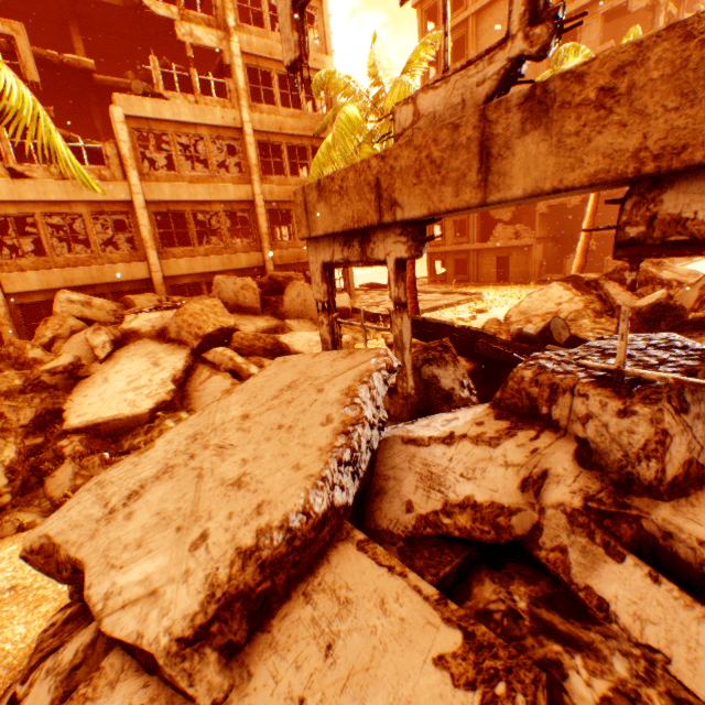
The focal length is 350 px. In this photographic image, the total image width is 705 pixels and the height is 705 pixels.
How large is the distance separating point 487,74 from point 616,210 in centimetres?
3438

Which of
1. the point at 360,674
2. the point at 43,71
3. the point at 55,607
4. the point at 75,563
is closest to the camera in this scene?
the point at 360,674

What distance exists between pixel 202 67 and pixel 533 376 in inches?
1125

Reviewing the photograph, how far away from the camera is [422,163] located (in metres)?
3.08

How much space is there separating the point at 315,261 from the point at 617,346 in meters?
3.78

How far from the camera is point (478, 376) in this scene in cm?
744

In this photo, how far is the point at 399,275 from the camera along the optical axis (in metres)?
3.86

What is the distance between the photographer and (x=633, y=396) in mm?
2293

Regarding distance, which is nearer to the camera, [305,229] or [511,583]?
[511,583]

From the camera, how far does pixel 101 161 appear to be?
56.0 ft

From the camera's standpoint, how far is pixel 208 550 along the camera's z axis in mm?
2137

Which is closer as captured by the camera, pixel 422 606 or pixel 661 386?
pixel 422 606

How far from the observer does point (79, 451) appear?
7.27m

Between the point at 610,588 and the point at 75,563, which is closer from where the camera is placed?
the point at 610,588

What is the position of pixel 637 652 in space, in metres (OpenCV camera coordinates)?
(1.46, 1.54, 1.81)

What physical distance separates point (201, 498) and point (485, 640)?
1976 millimetres

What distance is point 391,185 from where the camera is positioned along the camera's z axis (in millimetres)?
3432

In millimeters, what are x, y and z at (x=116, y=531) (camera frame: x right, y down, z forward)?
(-1714, 1298, 2557)

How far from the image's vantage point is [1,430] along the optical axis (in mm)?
7570

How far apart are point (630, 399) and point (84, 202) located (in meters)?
17.0

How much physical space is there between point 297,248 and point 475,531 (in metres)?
17.7

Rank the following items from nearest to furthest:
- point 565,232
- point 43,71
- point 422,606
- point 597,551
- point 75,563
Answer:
point 422,606 → point 597,551 → point 75,563 → point 43,71 → point 565,232

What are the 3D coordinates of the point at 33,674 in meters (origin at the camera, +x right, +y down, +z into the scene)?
(-2.55, 2.58, 2.82)
